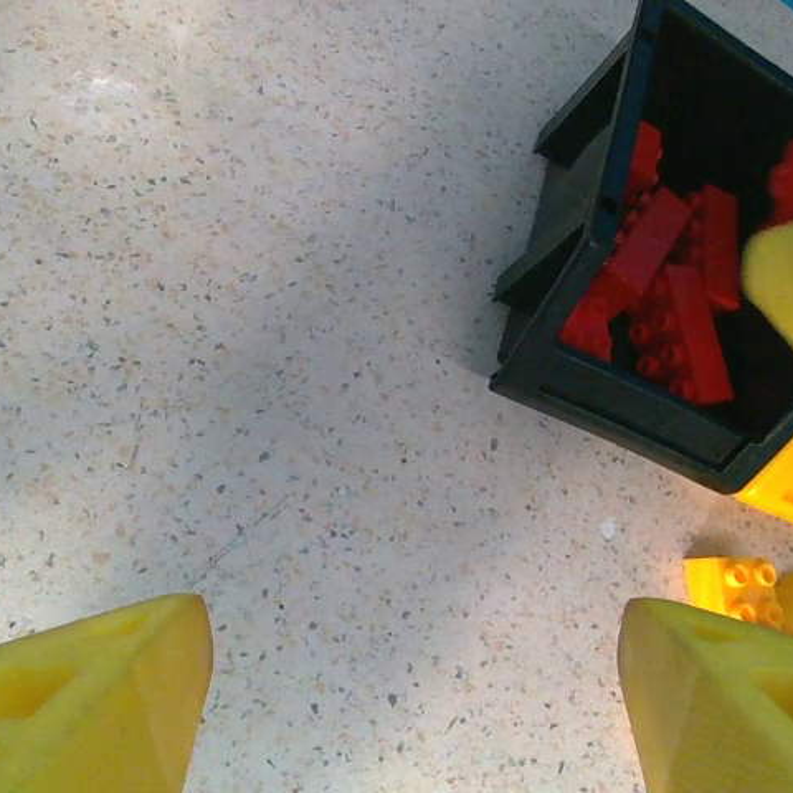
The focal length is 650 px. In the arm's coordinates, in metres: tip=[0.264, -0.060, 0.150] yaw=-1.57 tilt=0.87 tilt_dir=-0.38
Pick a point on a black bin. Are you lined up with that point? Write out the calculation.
Black bin: at (726, 108)
Going straight down, the gripper lands at: (248, 617)
Offset right in the image ≈ 0.191 m
Offset up in the image ≈ 0.225 m
Image right, in the arm's axes = (cos(yaw), sin(yaw)) = (cos(-1.57), sin(-1.57)) = (0.001, -1.000)
Image up, in the arm's axes = (-sin(yaw), cos(yaw)) = (1.000, 0.001)
Move = offset right × image right + offset up × image up = 0.191 × (0.001, -1.000) + 0.225 × (1.000, 0.001) = (0.225, -0.191) m
New position = tip + move = (0.264, -0.060) + (0.225, -0.191) = (0.489, -0.251) m
Distance to move = √(0.225² + (-0.191)²) = 0.295 m
Lined up (within 0.02 m)? 0.295 ≥ 0.02, so no
